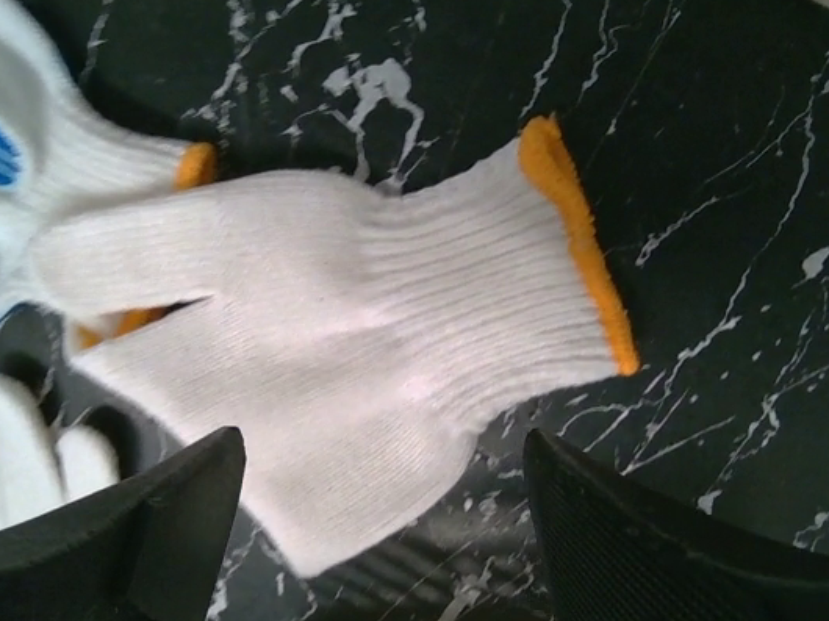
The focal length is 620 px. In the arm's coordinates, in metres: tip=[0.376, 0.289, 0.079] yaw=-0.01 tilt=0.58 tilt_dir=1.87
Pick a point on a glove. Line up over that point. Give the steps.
Glove: at (358, 327)
Going straight down, the gripper lands at: (412, 381)
Offset right in the picture ~ -0.016 m
Offset up in the picture ~ 0.016 m
Picture right, in the arm's axes = (cos(yaw), sin(yaw)) = (cos(-0.01), sin(-0.01)) = (1.000, -0.010)
Picture up, in the arm's axes = (-sin(yaw), cos(yaw)) = (0.010, 1.000)
Move = offset right * picture right + offset up * picture up = -0.016 * (1.000, -0.010) + 0.016 * (0.010, 1.000) = (-0.016, 0.016) m
Target = tip + move = (0.376, 0.289) + (-0.016, 0.016) = (0.360, 0.305) m
Distance to move = sqrt((-0.016)**2 + 0.016**2) = 0.023 m
Lined up before the move (within 0.02 m)? 0.023 >= 0.02, so no
